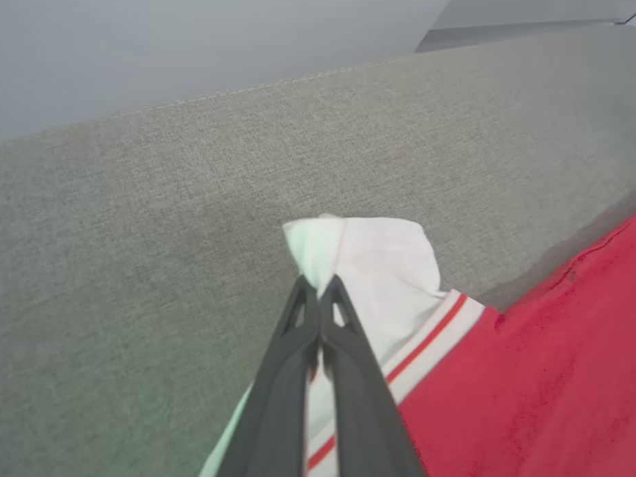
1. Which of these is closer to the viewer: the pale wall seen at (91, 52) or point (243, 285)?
point (243, 285)
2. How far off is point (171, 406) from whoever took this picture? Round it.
roughly 15 centimetres
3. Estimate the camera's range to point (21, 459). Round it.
roughly 13 centimetres
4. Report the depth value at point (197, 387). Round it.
roughly 15 centimetres
